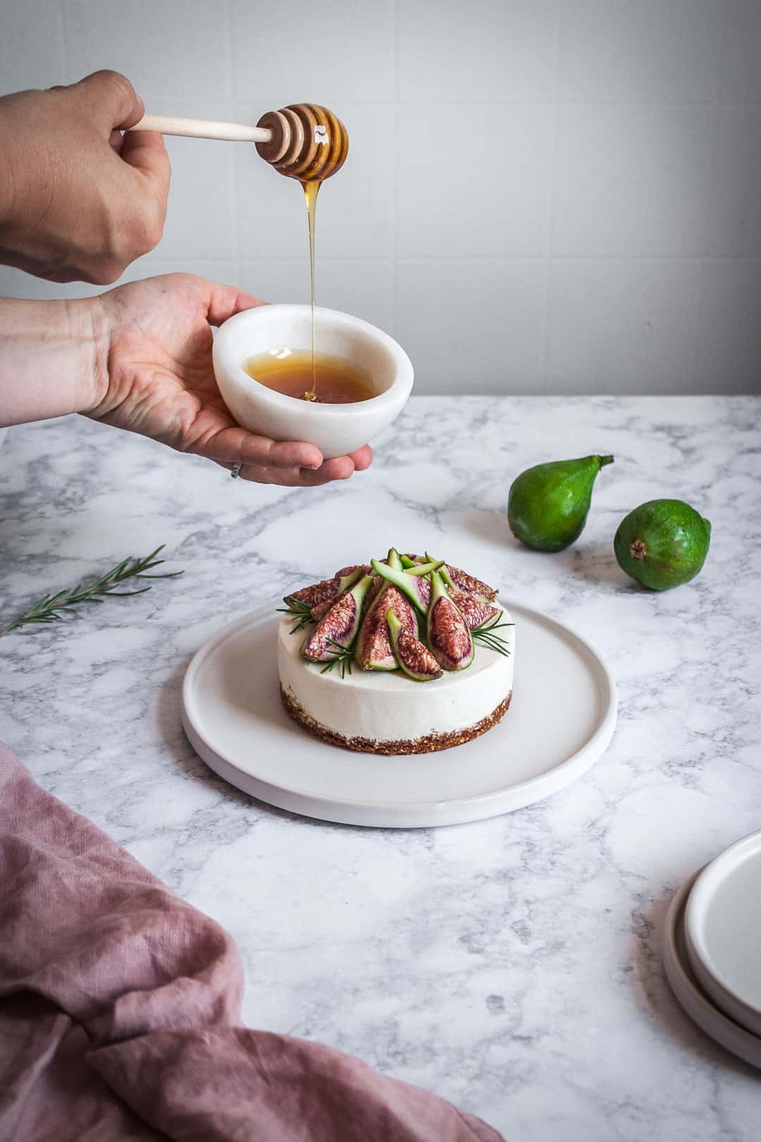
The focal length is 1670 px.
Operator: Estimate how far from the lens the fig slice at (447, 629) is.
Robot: 82.0 centimeters
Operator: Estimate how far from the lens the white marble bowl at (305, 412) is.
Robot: 86.4 centimeters
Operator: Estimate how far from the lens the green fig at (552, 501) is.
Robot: 101.3 centimeters
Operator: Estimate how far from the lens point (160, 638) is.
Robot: 94.4 centimeters
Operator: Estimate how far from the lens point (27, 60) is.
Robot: 129.6 centimeters
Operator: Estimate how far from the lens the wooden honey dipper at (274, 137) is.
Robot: 89.1 centimeters
